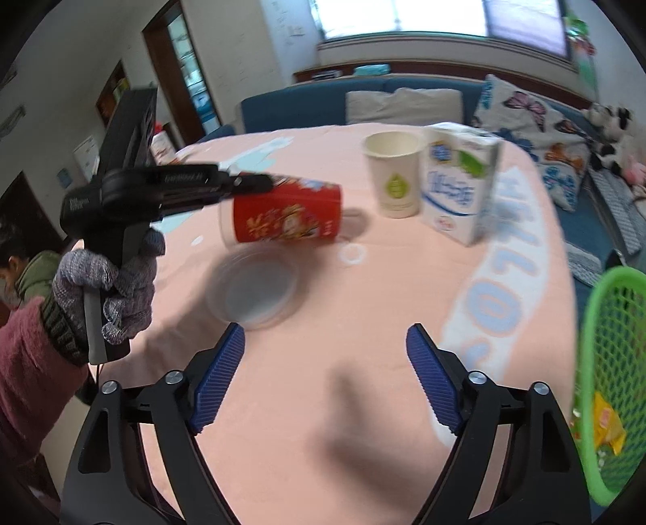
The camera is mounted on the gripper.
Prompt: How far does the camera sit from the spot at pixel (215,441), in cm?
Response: 14.0

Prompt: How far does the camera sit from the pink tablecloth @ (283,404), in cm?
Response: 15.8

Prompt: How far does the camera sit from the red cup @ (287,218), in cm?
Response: 23.0

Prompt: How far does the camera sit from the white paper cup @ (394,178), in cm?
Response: 23.0

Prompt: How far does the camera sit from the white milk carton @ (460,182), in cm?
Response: 18.9

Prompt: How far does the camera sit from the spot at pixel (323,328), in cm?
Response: 19.9

